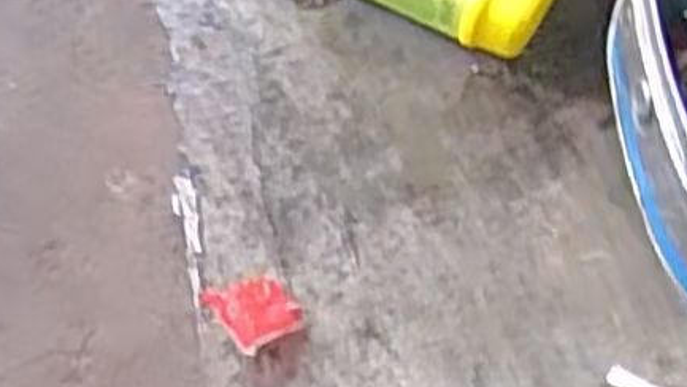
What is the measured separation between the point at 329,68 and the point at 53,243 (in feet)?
0.731

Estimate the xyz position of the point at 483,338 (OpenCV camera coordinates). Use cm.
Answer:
(8.6, 8.9, 65.7)

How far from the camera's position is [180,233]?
69.1 cm

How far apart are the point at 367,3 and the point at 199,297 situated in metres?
0.246

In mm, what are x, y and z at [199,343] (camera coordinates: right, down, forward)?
(-88, 91, 654)

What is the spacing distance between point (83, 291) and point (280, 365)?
13.5 cm

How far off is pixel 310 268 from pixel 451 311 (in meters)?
0.093

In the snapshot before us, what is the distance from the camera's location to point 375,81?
736mm

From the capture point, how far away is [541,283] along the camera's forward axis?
67.1cm

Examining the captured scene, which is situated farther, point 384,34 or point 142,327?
point 384,34

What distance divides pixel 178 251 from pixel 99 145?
9.7 cm

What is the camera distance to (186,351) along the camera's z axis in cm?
65.4

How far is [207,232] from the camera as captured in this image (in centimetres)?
68.6

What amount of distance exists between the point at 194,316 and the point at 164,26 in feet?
0.763

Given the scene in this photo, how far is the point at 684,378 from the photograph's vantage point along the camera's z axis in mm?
654

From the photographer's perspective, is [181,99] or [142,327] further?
[181,99]

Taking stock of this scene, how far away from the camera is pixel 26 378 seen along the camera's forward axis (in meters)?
0.644

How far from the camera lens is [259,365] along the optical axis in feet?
2.120

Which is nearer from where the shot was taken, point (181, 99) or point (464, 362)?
point (464, 362)

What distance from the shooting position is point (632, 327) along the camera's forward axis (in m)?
0.661

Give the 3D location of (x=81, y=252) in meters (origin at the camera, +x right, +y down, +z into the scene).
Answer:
(-0.167, 0.038, 0.676)
